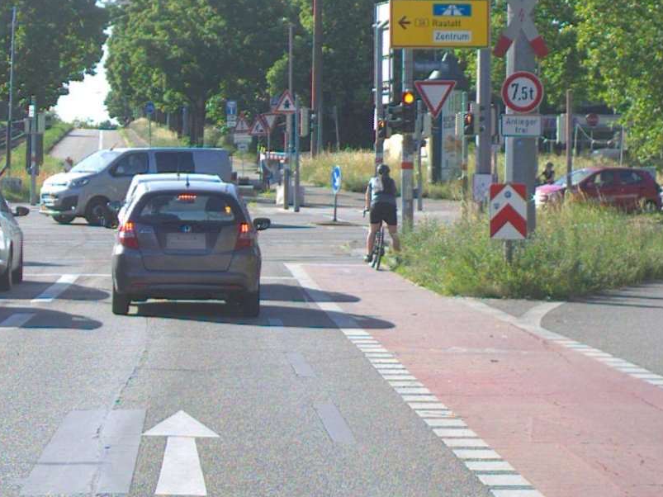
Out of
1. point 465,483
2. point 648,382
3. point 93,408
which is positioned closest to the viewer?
point 465,483

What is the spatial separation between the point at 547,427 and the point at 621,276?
72.9 ft

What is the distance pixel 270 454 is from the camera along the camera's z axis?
15985mm

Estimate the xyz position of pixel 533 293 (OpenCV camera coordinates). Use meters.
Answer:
(2.69, 0.59, 37.72)

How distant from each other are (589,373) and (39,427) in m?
7.53

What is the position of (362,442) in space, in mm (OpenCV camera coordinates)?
(186, 1155, 16966)

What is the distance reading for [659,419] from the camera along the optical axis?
1912 cm

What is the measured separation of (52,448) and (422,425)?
2998 millimetres

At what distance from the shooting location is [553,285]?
37821mm

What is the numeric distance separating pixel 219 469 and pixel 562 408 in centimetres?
515

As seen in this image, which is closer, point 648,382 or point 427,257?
point 648,382

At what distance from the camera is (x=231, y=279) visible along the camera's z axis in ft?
103

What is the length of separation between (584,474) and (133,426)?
339 centimetres

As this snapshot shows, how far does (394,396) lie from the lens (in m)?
20.7

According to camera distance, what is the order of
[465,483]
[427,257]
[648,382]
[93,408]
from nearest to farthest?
[465,483]
[93,408]
[648,382]
[427,257]

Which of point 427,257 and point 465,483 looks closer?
point 465,483

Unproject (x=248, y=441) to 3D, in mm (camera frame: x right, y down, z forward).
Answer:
(-496, 1145, 16909)

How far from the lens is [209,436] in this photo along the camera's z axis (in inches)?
671

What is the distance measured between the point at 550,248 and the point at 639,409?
2041cm

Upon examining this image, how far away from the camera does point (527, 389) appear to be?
2166 centimetres

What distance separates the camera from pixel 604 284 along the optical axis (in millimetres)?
39261

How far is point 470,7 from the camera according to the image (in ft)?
183

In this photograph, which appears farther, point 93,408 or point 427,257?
point 427,257
